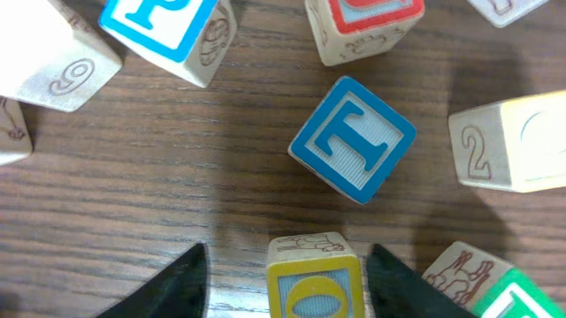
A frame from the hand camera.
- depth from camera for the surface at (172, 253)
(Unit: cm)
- Roughly 12.0 cm.
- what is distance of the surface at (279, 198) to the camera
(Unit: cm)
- Roughly 12.0 cm.
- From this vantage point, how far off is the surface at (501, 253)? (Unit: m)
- Roughly 0.122 m.
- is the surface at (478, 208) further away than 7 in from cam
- No.
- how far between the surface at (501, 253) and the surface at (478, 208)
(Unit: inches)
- Roughly 0.9 in.
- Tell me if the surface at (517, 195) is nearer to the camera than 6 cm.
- No.
